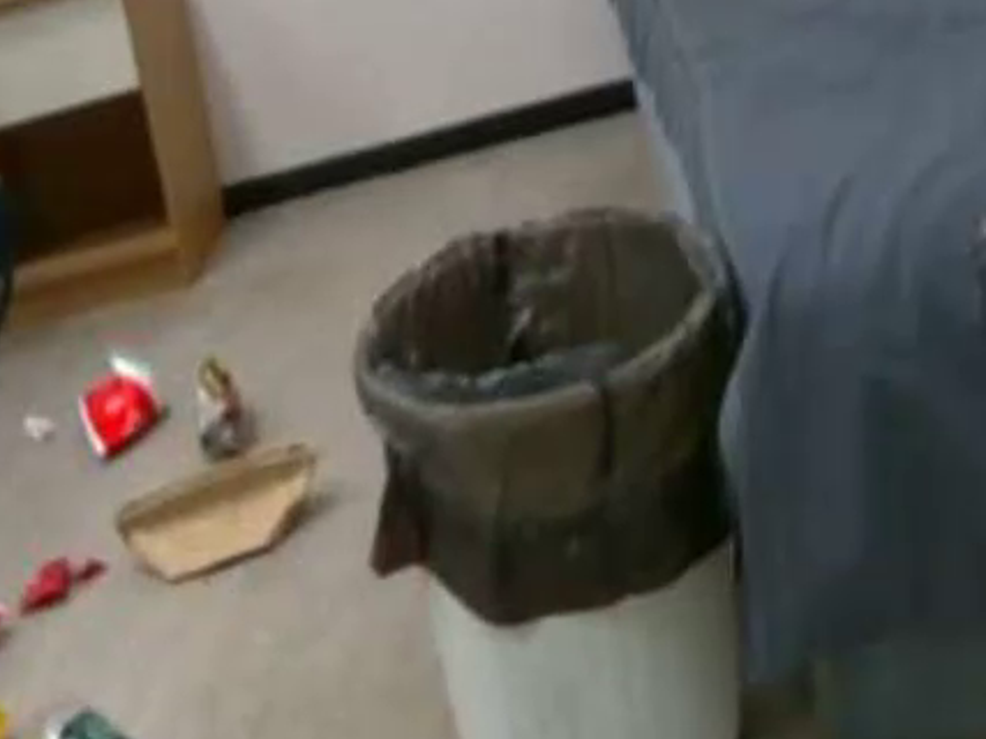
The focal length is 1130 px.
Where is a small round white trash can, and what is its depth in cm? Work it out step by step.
Position in the image: (599, 719)
Edges: (455, 721), (740, 689)
Span in the image = sqrt((740 - 455)^2 + (721 - 689)^2) = 287 px
Actual span ≈ 18.7 cm
Depth = focal length * actual span / span in the image = 1130 * 18.7 / 287 = 73.6 cm
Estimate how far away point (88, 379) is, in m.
1.65
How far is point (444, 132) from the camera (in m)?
2.14
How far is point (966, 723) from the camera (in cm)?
70.4
